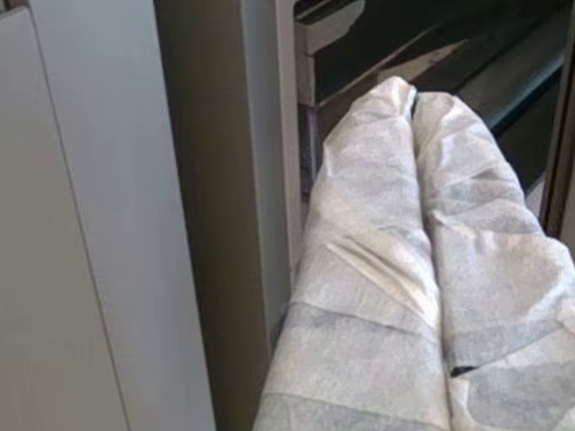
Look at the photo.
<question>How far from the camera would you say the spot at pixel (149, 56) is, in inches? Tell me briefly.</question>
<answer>In camera coordinates, the spot at pixel (149, 56) has a depth of 17.6 inches.</answer>
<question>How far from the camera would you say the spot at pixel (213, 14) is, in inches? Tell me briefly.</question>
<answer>In camera coordinates, the spot at pixel (213, 14) has a depth of 19.1 inches.</answer>
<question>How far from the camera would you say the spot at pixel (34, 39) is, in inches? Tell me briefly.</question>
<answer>In camera coordinates, the spot at pixel (34, 39) has a depth of 15.0 inches.</answer>
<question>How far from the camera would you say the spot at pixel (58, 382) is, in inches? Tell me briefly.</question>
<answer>In camera coordinates, the spot at pixel (58, 382) has a depth of 18.2 inches.</answer>
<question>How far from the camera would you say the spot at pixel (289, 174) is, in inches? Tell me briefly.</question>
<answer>In camera coordinates, the spot at pixel (289, 174) has a depth of 21.8 inches.</answer>
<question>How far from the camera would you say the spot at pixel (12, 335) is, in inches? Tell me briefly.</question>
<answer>In camera coordinates, the spot at pixel (12, 335) has a depth of 16.7 inches.</answer>
